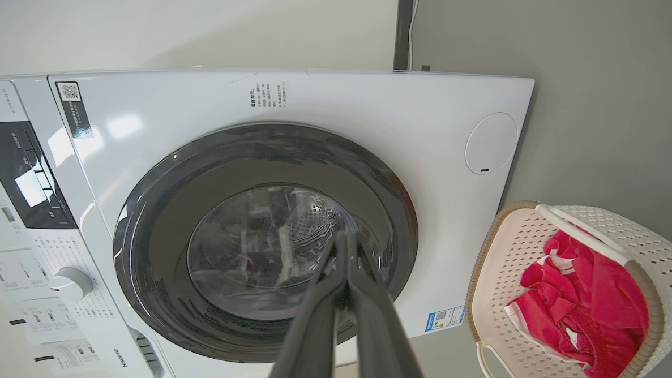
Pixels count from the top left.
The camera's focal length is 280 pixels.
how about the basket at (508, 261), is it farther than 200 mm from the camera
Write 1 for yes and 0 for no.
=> 1
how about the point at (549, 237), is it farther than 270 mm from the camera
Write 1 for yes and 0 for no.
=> 1
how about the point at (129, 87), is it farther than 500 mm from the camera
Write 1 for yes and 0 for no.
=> 0
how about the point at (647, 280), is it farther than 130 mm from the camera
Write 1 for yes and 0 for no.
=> 1
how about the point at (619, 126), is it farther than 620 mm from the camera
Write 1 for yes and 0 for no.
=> 0
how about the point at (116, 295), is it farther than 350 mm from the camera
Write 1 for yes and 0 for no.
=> 1
